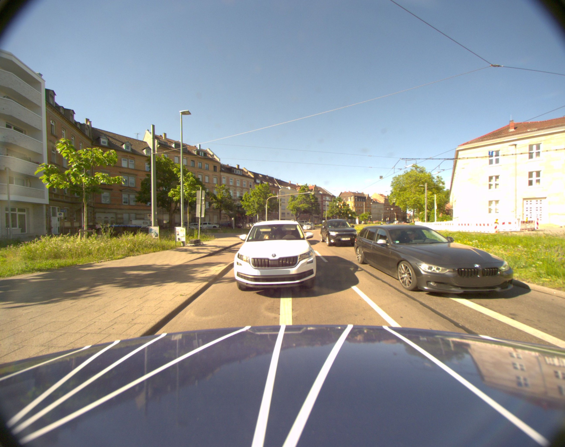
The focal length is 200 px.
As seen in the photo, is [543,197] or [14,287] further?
[543,197]

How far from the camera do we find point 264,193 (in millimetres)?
45990

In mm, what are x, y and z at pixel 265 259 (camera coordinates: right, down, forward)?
(-370, 687, 4086)

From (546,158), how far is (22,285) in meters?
46.1

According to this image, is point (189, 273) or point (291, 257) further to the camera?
point (189, 273)

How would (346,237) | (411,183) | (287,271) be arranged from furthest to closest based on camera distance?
(411,183), (346,237), (287,271)

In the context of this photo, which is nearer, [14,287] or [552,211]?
[14,287]

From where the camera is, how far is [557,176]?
2486 centimetres

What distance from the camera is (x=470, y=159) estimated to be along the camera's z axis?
98.0ft

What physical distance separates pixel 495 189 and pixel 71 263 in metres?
44.0

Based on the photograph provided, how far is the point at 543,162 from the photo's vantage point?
25.5m

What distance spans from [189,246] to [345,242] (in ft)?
32.7

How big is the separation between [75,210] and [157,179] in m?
13.4

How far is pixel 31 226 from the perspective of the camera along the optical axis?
75.3 ft

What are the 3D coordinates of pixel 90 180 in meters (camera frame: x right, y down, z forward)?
(-8.72, -2.03, 8.98)

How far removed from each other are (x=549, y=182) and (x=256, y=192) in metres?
44.6

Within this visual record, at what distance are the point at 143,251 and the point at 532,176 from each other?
1723 inches

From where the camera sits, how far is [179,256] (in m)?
9.68

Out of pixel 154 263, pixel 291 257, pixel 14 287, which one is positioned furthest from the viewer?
pixel 154 263

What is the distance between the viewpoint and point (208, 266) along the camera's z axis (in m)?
7.77

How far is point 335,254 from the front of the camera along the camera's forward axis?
32.9 feet

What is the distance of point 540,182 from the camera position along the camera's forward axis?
84.6ft

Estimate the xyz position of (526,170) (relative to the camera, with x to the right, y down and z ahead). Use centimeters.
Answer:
(3238, -734, 2640)
